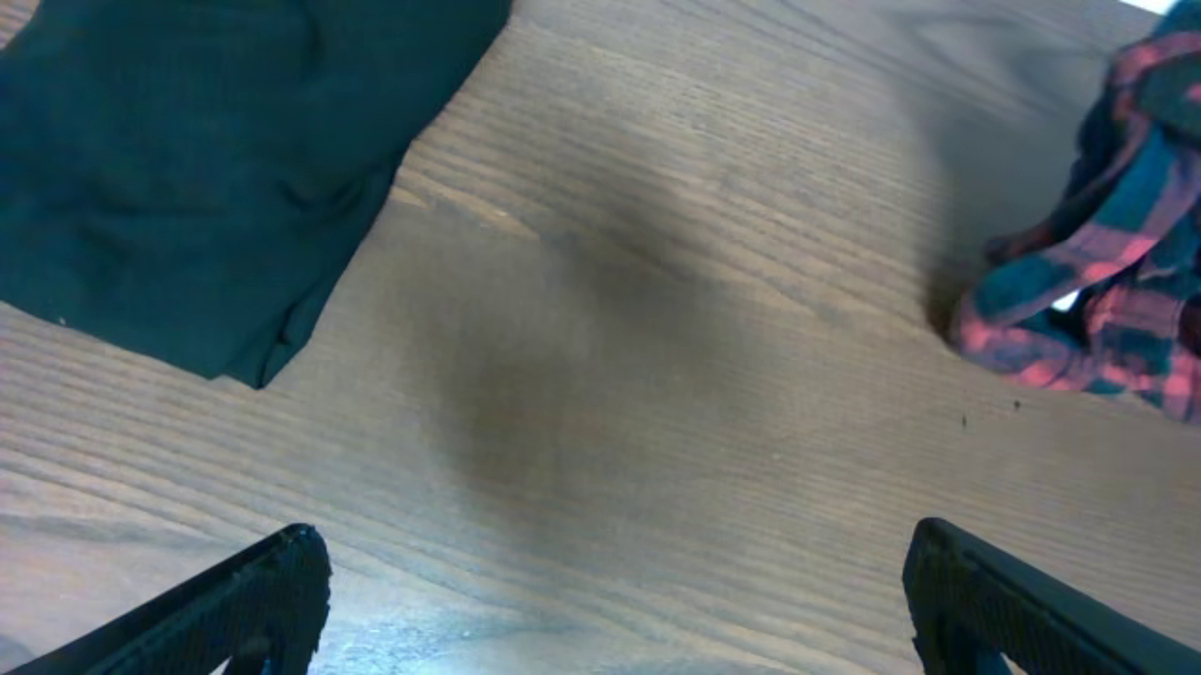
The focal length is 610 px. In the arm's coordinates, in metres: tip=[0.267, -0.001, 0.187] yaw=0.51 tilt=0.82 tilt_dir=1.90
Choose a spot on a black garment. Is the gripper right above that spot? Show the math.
Black garment: pixel (207, 150)
Spot straight below the gripper: (520, 555)
Gap right in the picture ≈ -0.152 m
Gap up in the picture ≈ 0.169 m
Picture right, in the arm's axes = (cos(yaw), sin(yaw)) = (cos(0.51), sin(0.51)) = (0.873, 0.488)
Picture up, in the arm's axes = (-sin(yaw), cos(yaw)) = (-0.488, 0.873)
Move = gap right × picture right + gap up × picture up = -0.152 × (0.873, 0.488) + 0.169 × (-0.488, 0.873) = (-0.215, 0.073) m
Goal = tip + move = (0.267, -0.001) + (-0.215, 0.073) = (0.052, 0.072) m
Length of the move = √((-0.215)² + 0.073²) = 0.227 m
Lined up (within 0.02 m)? 0.227 ≥ 0.02, so no
